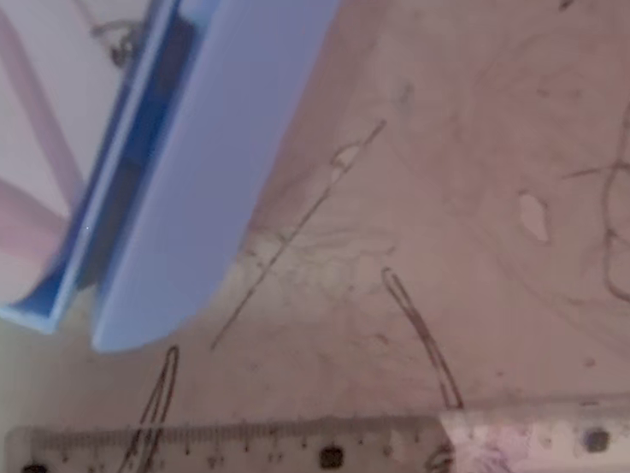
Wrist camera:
(1) How far from the camera would you say the ruler seen at (x=424, y=467) is, in inches?
Solution: 4.2
(2) The surface at (x=360, y=137) and the open case seen at (x=203, y=53): which one is nearer to the camera?
Solution: open case seen at (x=203, y=53)
(3) Is the surface at (x=49, y=200) further away from the camera than the surface at (x=373, y=328)? Yes or no?
Solution: no
